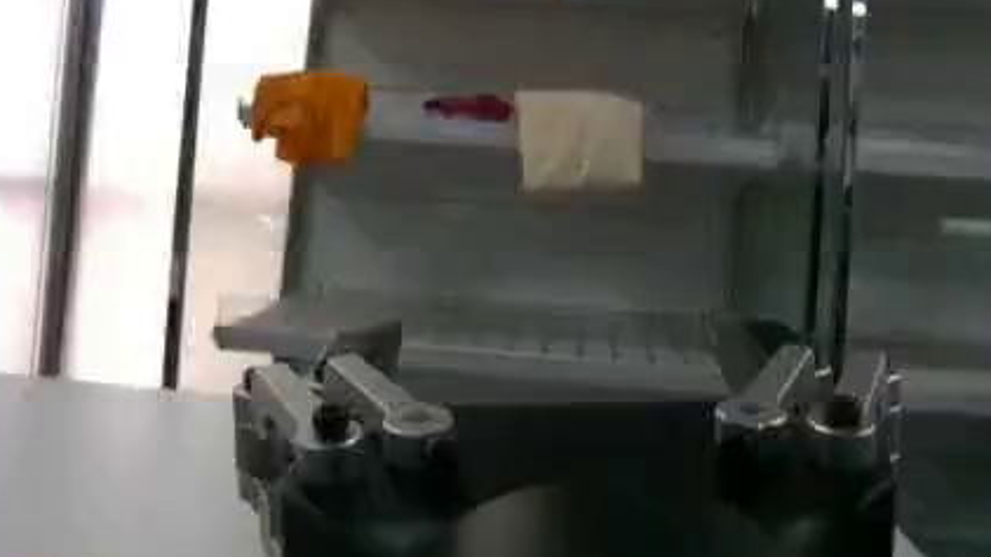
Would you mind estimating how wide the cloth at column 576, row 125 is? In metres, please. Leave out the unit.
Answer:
0.20
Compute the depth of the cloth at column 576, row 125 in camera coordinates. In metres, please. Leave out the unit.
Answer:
1.24
